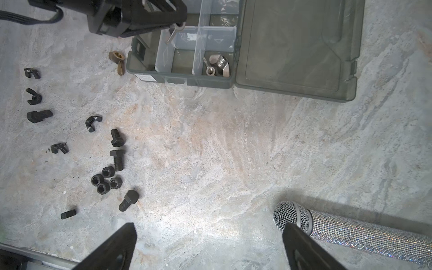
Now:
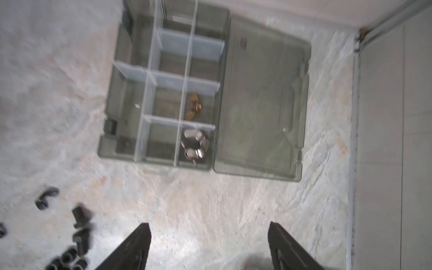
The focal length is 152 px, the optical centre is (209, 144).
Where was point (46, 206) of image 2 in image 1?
[93, 130]
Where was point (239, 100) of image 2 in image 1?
[268, 15]
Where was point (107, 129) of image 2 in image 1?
[136, 51]
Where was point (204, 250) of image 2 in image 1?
[230, 179]
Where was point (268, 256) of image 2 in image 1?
[309, 195]
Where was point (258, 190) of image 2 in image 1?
[295, 114]
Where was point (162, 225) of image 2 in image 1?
[186, 150]
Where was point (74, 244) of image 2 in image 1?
[112, 162]
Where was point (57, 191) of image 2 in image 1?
[100, 117]
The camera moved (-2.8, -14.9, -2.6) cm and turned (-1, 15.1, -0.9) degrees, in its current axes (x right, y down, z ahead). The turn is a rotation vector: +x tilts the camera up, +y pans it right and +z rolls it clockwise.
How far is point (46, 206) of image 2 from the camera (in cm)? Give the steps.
Same point in image 1: (93, 130)
Lens distortion: small, but non-square pixels can throw off triangulation
Depth ≈ 28.5 cm
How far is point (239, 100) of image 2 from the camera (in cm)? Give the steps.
Same point in image 1: (268, 15)
Lens distortion: small, but non-square pixels can throw off triangulation
Depth ≈ 33.8 cm
